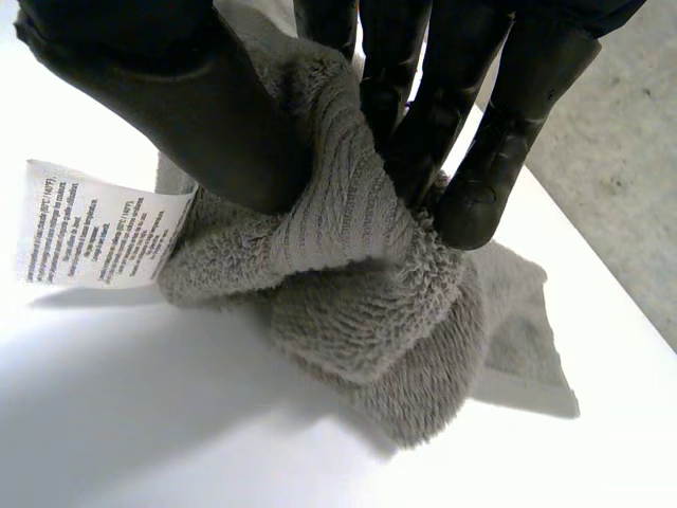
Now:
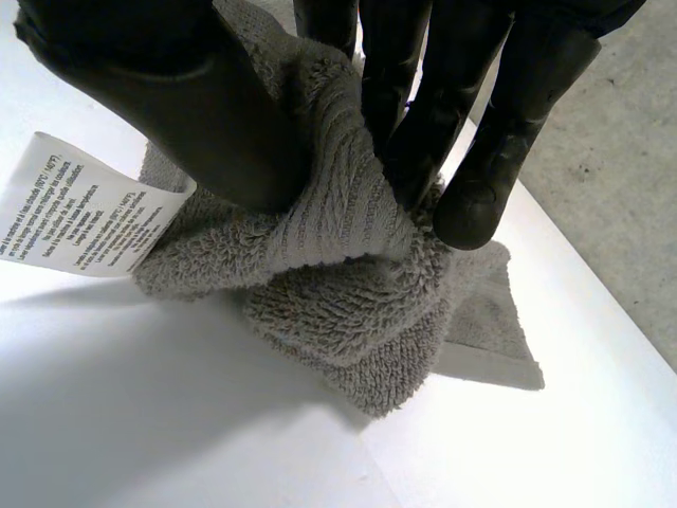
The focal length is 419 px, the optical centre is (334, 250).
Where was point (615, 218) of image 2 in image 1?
[648, 233]
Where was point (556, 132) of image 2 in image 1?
[587, 144]
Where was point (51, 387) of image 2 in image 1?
[85, 414]
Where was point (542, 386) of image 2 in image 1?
[577, 415]
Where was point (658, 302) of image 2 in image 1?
out of view
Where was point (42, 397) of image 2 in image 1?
[77, 424]
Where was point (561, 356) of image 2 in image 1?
[594, 378]
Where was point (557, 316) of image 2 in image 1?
[589, 336]
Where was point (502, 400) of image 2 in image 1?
[537, 427]
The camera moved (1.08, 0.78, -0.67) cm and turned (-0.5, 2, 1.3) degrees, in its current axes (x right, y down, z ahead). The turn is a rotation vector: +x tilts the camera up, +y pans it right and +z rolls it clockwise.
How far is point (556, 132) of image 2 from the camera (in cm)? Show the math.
Match in image 1: (587, 144)
Lens distortion: small
Corrected for the turn = (587, 144) rotated by (0.5, -2, -1.3) degrees = (566, 137)
Parallax in x = 566 - 556 = 10 px
Pixels from centre = 566 - 334 = 232 px
Depth = (focal length × move right - pixels from centre × move ahead) / parallax = (419 × 1.08 - 232 × (-0.67)) / 10 = (452.52 - (-155.44)) / 10 = 607.96 / 10 = 60.8 cm
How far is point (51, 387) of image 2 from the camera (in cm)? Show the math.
Match in image 1: (85, 414)
Lens distortion: small
Corrected for the turn = (85, 414) rotated by (0.5, -2, -1.3) degrees = (70, 419)
Parallax in y = 419 - 387 = 32 px
Pixels from centre = 419 - 250 = 169 px
Depth = (focal length × move down - pixels from centre × move ahead) / parallax = (419 × 0.78 - 169 × (-0.67)) / 32 = (326.82 - (-113.23)) / 32 = 440.05 / 32 = 13.8 cm
